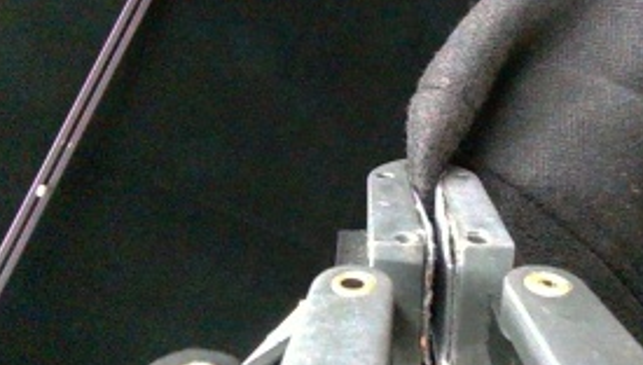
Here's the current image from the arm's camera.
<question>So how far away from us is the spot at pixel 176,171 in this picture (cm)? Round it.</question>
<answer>122</answer>
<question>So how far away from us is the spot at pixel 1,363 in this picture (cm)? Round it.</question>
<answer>118</answer>
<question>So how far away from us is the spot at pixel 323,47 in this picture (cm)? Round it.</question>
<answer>129</answer>
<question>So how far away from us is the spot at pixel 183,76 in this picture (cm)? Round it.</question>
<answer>118</answer>
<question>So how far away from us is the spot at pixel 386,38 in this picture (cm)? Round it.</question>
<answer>135</answer>
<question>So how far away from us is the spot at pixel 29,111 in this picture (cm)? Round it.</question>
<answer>108</answer>
